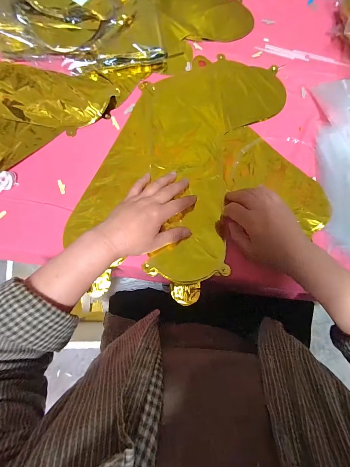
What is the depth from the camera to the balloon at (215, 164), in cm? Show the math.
Edges: (64, 229), (285, 103)
Real span across the view ~ 42.2 cm
Span in pixels = sqrt((285 - 64)**2 + (229 - 103)**2) = 254 px
Focal length ~ 240 px
Distance = focal length * real span / span in pixels = 240 * 42.2 / 254 = 39.9 cm
